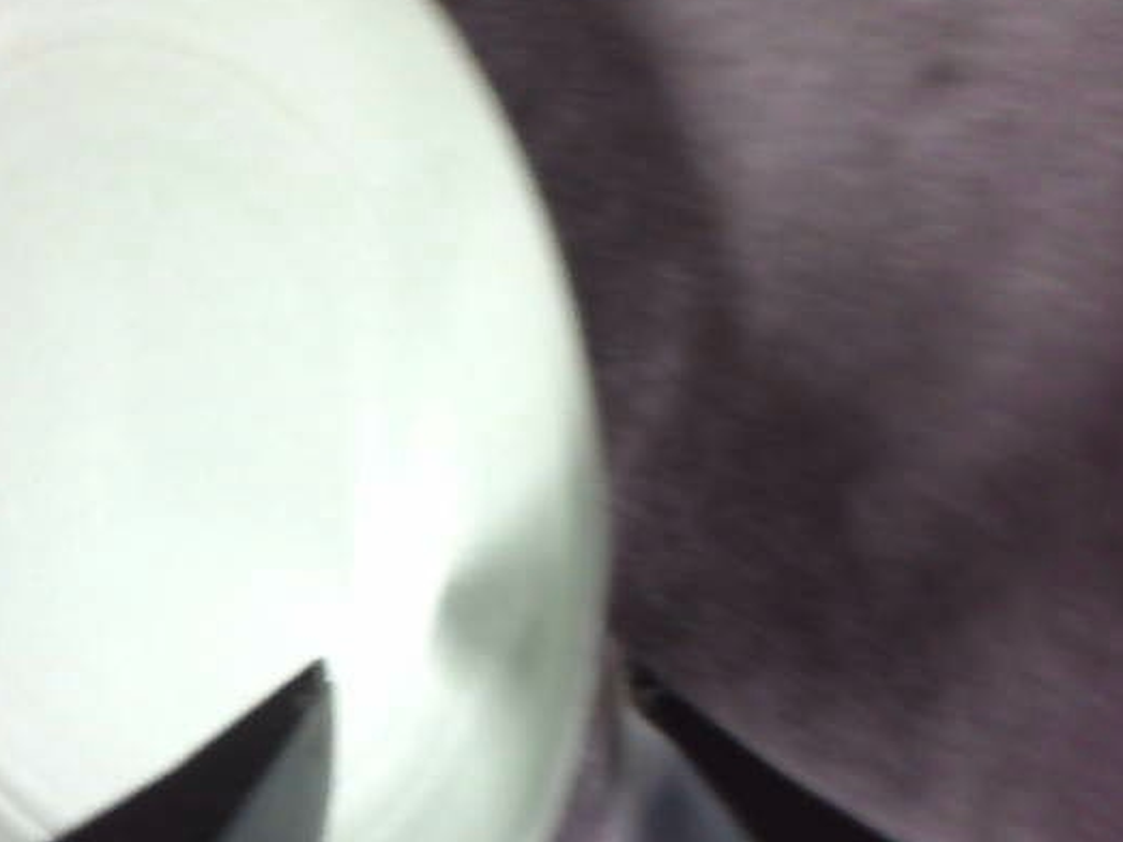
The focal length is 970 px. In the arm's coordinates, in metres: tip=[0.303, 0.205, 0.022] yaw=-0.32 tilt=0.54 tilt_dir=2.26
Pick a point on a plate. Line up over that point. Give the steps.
Plate: at (183, 387)
Going straight down, the gripper lands at: (505, 667)
Error right in the picture ≈ -0.058 m
Error up in the picture ≈ 0.041 m
Picture right, in the arm's axes = (cos(yaw), sin(yaw)) = (cos(-0.32), sin(-0.32)) = (0.949, -0.315)
Picture up, in the arm's axes = (-sin(yaw), cos(yaw)) = (0.315, 0.949)
Move = error right × picture right + error up × picture up = -0.058 × (0.949, -0.315) + 0.041 × (0.315, 0.949) = (-0.042, 0.057) m
Target = tip + move = (0.303, 0.205) + (-0.042, 0.057) = (0.261, 0.262) m
Length of the move = √((-0.042)² + 0.057²) = 0.071 m
Lined up before moving (within 0.02 m)? 0.071 ≥ 0.02, so no
